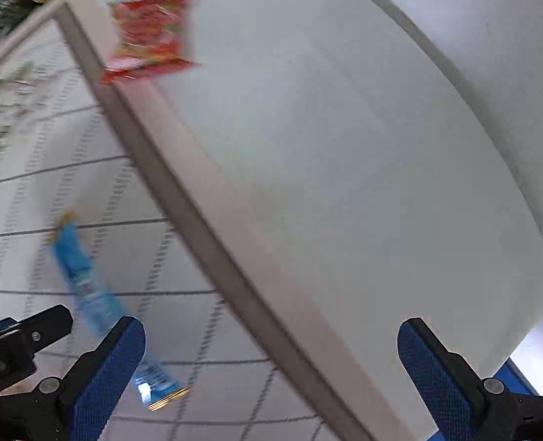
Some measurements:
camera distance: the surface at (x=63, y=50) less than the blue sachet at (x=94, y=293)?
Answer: no
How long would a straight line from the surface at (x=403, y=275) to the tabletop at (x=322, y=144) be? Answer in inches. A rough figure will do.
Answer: ~5 in
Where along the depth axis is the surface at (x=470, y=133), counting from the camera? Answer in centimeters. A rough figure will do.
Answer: ~24 cm
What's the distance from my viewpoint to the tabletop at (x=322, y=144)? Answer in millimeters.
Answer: ~231 mm
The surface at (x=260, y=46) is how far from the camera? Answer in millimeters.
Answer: ~241 mm
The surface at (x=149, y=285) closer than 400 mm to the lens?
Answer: yes
